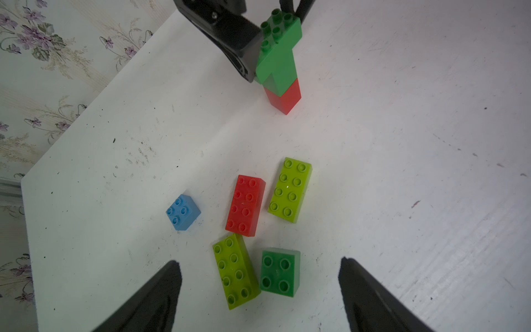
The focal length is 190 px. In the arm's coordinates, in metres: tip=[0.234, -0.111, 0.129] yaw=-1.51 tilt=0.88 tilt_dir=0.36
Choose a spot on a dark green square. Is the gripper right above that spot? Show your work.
Dark green square: pixel (280, 271)
Spot straight below the gripper: (294, 255)
Offset right in the picture ≈ -0.014 m
Offset up in the picture ≈ -0.012 m
Picture right, in the arm's axes = (cos(yaw), sin(yaw)) = (cos(-1.51), sin(-1.51)) = (0.061, -0.998)
Picture up, in the arm's axes = (-sin(yaw), cos(yaw)) = (0.998, 0.061)
Move = offset right × picture right + offset up × picture up = -0.014 × (0.061, -0.998) + (-0.012) × (0.998, 0.061) = (-0.013, 0.013) m
New position = tip + move = (0.234, -0.111) + (-0.013, 0.013) = (0.221, -0.098) m
Distance to move = √((-0.013)² + 0.013²) = 0.018 m
Lined up (within 0.02 m)? 0.018 < 0.02, so yes
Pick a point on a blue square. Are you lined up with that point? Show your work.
Blue square: pixel (182, 212)
Spot straight below the gripper: (294, 255)
Offset right in the picture ≈ -0.146 m
Offset up in the picture ≈ 0.045 m
Picture right, in the arm's axes = (cos(yaw), sin(yaw)) = (cos(-1.51), sin(-1.51)) = (0.061, -0.998)
Picture up, in the arm's axes = (-sin(yaw), cos(yaw)) = (0.998, 0.061)
Move = offset right × picture right + offset up × picture up = -0.146 × (0.061, -0.998) + 0.045 × (0.998, 0.061) = (0.036, 0.148) m
New position = tip + move = (0.234, -0.111) + (0.036, 0.148) = (0.270, 0.037) m
Distance to move = √(0.036² + 0.148²) = 0.152 m
Lined up (within 0.02 m)? 0.152 ≥ 0.02, so no
